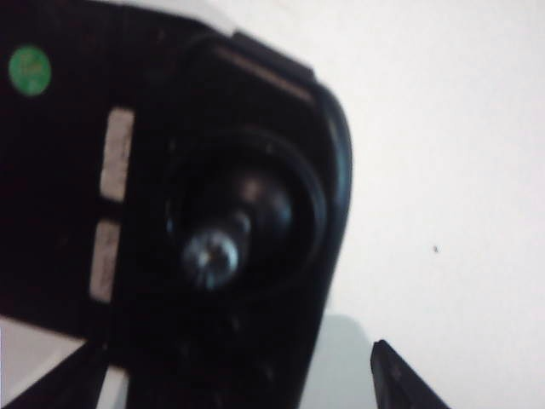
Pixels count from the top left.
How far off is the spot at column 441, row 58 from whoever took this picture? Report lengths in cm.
9.8
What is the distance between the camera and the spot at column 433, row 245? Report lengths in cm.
11.1
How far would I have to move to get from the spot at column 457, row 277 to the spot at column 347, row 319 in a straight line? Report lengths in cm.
3.5
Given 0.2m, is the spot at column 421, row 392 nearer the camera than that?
yes
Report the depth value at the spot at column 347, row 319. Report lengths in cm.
12.1
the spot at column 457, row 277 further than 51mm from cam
yes
